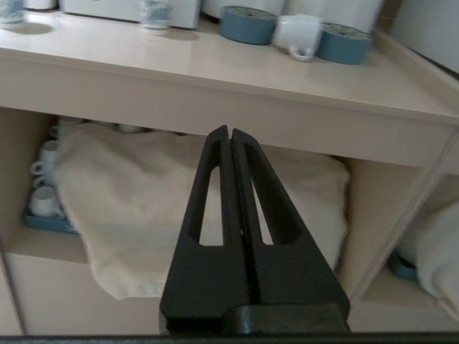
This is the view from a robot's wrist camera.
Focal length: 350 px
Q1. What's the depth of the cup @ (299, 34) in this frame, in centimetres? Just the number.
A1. 65.9

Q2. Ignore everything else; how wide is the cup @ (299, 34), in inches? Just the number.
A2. 3.3

